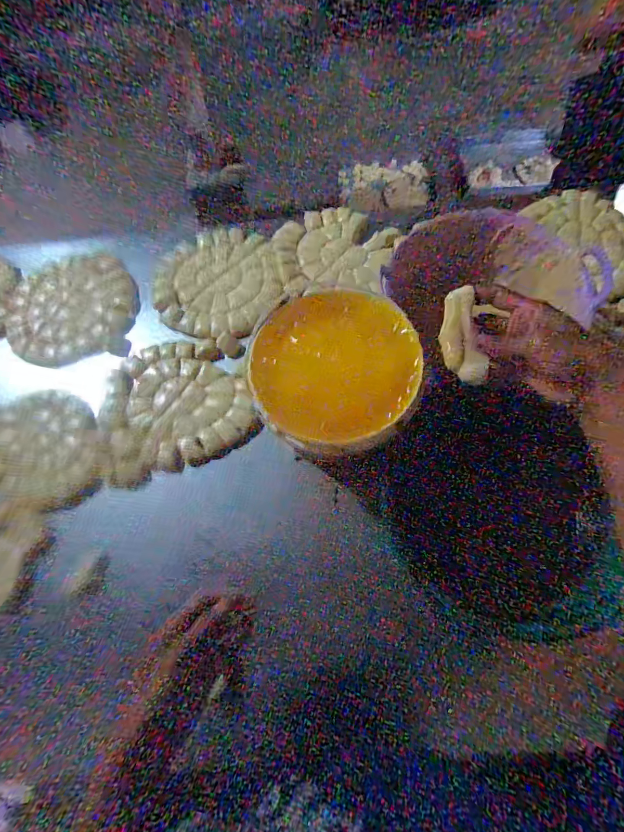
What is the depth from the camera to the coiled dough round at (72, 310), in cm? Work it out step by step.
Opposite edges: (4, 307), (140, 307)
Actual size across the view ≈ 25.6 cm
Apparent size = 140 - 4 = 136 px
Focal length ≈ 390 px
Depth = focal length · actual size / apparent size = 390 · 25.6 / 136 = 73.4 cm
